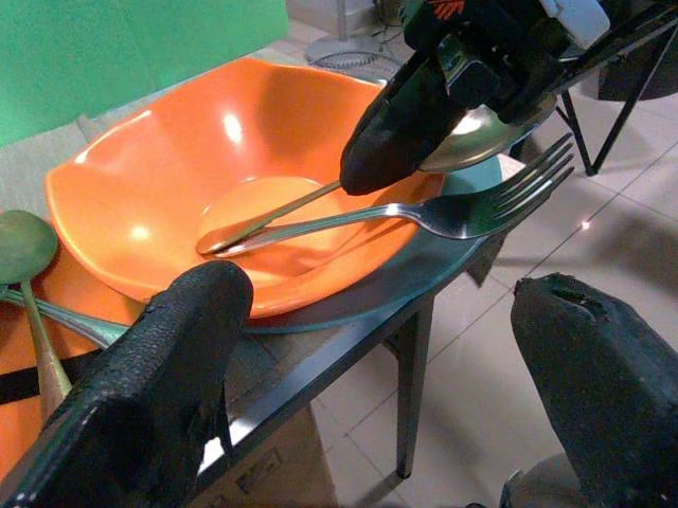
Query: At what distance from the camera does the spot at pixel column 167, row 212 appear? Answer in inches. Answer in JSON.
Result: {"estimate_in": 9.9}
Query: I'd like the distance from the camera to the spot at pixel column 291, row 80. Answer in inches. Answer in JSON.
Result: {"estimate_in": 10.4}
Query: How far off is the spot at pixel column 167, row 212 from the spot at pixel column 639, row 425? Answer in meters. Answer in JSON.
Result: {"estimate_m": 0.243}
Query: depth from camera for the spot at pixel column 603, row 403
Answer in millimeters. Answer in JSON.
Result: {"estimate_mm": 69}
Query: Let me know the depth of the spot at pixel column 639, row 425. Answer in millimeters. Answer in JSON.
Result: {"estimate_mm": 62}
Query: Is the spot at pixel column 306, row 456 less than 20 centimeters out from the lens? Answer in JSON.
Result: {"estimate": false}
